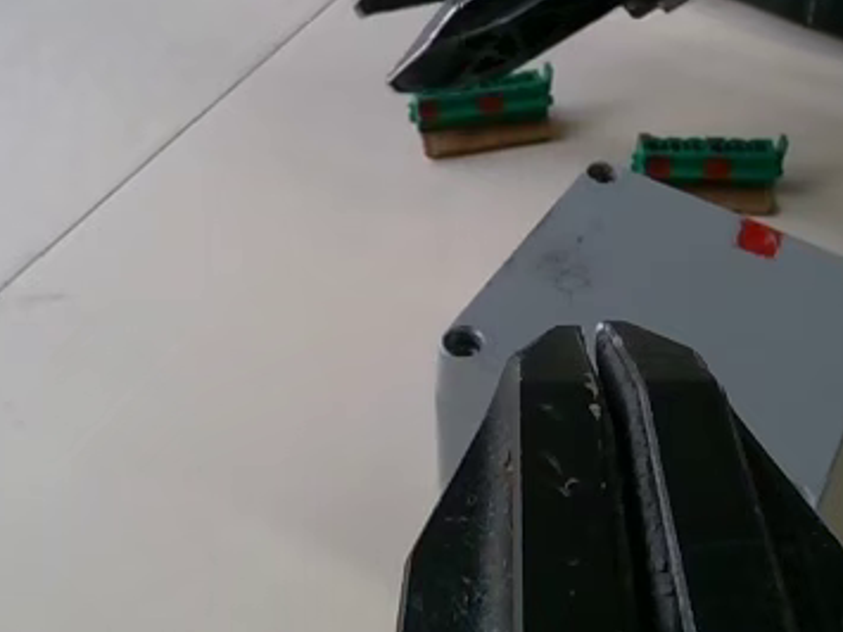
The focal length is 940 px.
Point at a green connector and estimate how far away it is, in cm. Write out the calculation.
Pixel: (511, 98)
Endpoints: (413, 120), (550, 91)
Span in pixels = √((550 - 413)² + (120 - 91)²) = 140 px
Real span ≈ 4.7 cm
Distance = focal length · real span / span in pixels = 940 · 4.7 / 140 = 31.6 cm
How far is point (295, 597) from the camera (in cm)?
20.5
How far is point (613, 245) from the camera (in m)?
0.21
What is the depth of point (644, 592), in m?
0.06
